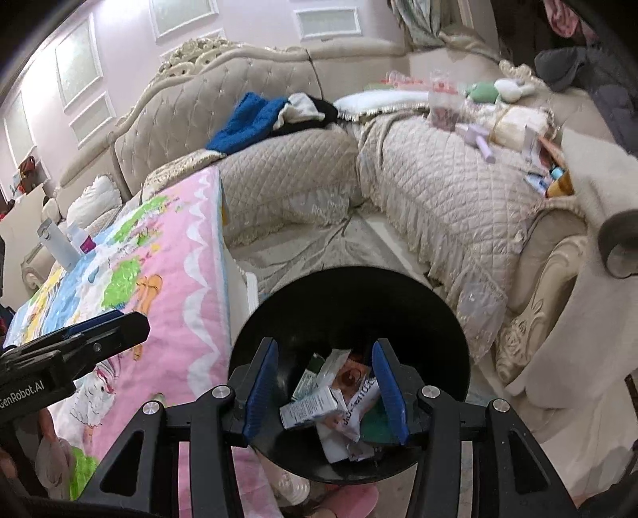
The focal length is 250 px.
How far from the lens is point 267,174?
0.977 meters

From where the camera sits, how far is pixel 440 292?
0.766m

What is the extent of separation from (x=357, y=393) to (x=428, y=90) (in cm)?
160.5

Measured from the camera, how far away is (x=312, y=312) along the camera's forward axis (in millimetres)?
280

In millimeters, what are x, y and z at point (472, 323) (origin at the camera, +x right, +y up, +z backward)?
(380, -102, -528)

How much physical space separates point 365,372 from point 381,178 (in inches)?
33.76

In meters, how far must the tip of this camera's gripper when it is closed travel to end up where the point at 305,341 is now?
0.183

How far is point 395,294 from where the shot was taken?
0.777ft

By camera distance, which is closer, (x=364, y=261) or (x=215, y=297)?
(x=215, y=297)

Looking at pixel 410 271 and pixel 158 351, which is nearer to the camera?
pixel 158 351

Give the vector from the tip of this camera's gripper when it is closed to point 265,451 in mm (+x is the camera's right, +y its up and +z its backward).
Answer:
(-42, -88, -18)

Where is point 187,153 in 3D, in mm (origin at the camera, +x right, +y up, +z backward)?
(-857, 829, -1245)

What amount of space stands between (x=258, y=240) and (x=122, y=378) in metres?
1.041

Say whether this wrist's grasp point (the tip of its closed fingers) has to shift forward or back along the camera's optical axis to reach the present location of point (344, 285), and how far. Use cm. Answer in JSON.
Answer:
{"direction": "forward", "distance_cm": 12.8}

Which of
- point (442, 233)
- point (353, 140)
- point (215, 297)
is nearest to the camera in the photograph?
point (215, 297)

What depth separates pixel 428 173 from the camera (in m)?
0.619

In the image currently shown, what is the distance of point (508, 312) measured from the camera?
465mm

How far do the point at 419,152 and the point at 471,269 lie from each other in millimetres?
420

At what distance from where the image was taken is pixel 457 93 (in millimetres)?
652

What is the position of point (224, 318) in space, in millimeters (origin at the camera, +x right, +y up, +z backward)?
(-93, -34, -221)

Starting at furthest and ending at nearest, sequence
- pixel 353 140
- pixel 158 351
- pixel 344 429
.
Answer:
pixel 353 140, pixel 344 429, pixel 158 351

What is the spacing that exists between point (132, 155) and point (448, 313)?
6.279ft

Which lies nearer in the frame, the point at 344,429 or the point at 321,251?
the point at 344,429

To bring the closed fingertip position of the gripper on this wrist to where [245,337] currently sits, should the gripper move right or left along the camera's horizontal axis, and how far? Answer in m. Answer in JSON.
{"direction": "left", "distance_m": 0.073}

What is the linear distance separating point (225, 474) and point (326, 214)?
1.132 m

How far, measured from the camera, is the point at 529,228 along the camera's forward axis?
35.3cm

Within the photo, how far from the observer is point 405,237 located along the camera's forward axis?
883mm
